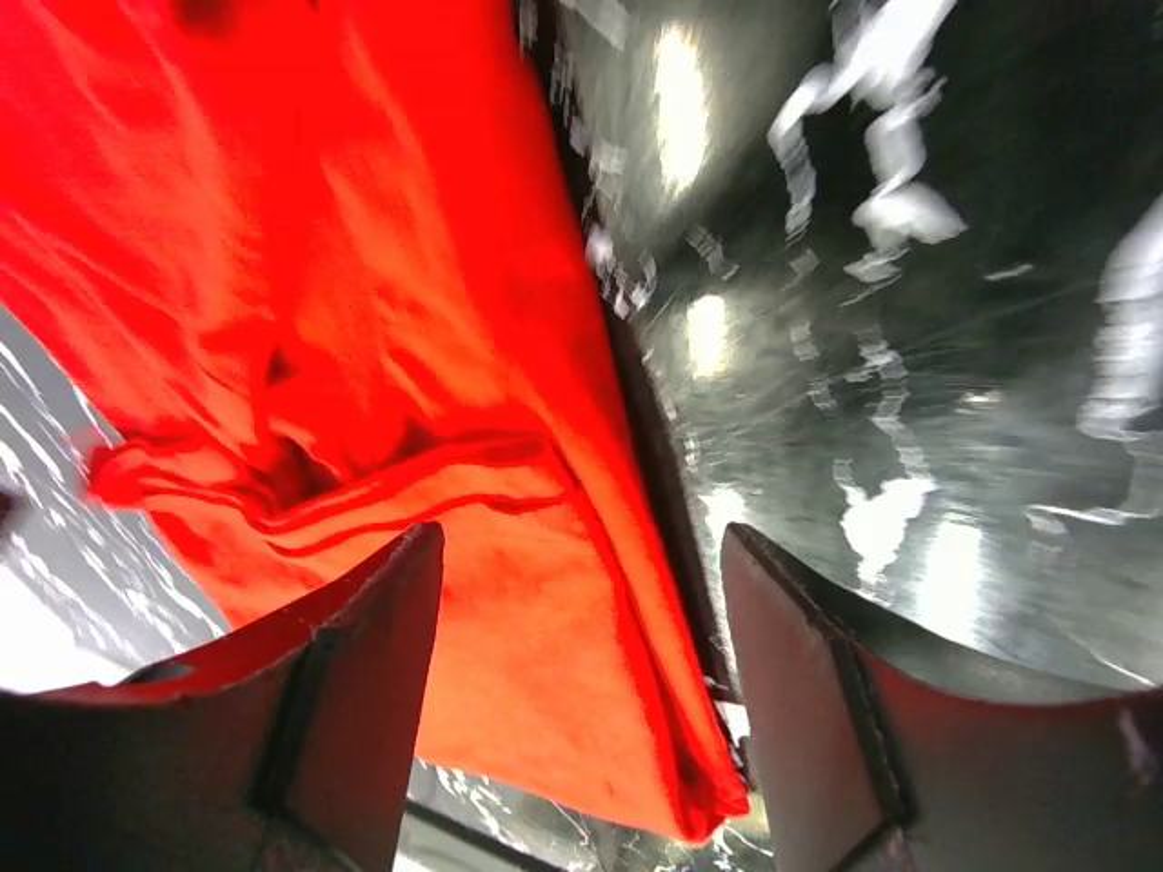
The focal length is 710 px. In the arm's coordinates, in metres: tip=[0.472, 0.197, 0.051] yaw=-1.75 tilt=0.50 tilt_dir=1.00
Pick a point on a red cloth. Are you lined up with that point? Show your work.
Red cloth: pixel (288, 231)
Where the gripper would land: (622, 475)
Gap right in the image ~ -0.088 m
Gap up in the image ~ 0.043 m
Image right, in the arm's axes = (cos(yaw), sin(yaw)) = (cos(-1.75), sin(-1.75)) = (-0.178, -0.984)
Image up, in the arm's axes = (-sin(yaw), cos(yaw)) = (0.984, -0.178)
Move = gap right * image right + gap up * image up = -0.088 * (-0.178, -0.984) + 0.043 * (0.984, -0.178) = (0.058, 0.079) m
Goal = tip + move = (0.472, 0.197) + (0.058, 0.079) = (0.530, 0.276) m
Length of the move = sqrt(0.058**2 + 0.079**2) = 0.098 m
Lined up (within 0.02 m)? 0.098 >= 0.02, so no
